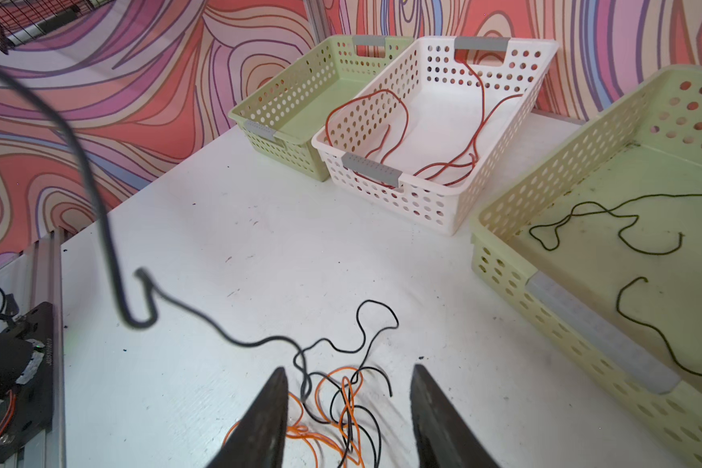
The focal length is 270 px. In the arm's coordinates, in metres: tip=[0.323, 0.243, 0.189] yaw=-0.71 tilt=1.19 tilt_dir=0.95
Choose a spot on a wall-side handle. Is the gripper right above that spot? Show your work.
Wall-side handle: at (364, 166)
Where the gripper would land: (388, 434)
Offset right in the picture: about 0.004 m
Offset up in the picture: about 0.225 m
Picture right, in the arm's axes = (cos(yaw), sin(yaw)) = (cos(-0.71), sin(-0.71)) = (0.758, -0.652)
Picture up, in the arm's axes = (-sin(yaw), cos(yaw)) = (0.652, 0.758)
Move = offset right * picture right + offset up * picture up = 0.004 * (0.758, -0.652) + 0.225 * (0.652, 0.758) = (0.150, 0.168) m
New position = tip + move = (0.323, 0.243) + (0.150, 0.168) = (0.473, 0.411) m
Distance to move = sqrt(0.150^2 + 0.168^2) = 0.225 m
Lined up (within 0.02 m)? 0.225 >= 0.02, so no
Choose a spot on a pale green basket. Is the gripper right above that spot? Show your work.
Pale green basket: at (649, 161)
Where the gripper would land: (388, 434)
Offset right in the picture: about 0.328 m
Offset up in the picture: about 0.229 m
Picture right, in the arm's axes = (cos(yaw), sin(yaw)) = (cos(-0.71), sin(-0.71)) = (0.758, -0.652)
Picture up, in the arm's axes = (-sin(yaw), cos(yaw)) = (0.652, 0.758)
Move = offset right * picture right + offset up * picture up = 0.328 * (0.758, -0.652) + 0.229 * (0.652, 0.758) = (0.398, -0.040) m
New position = tip + move = (0.323, 0.243) + (0.398, -0.040) = (0.721, 0.203) m
Distance to move = sqrt(0.398^2 + (-0.040)^2) = 0.400 m
Lined up (within 0.02 m)? 0.400 >= 0.02, so no
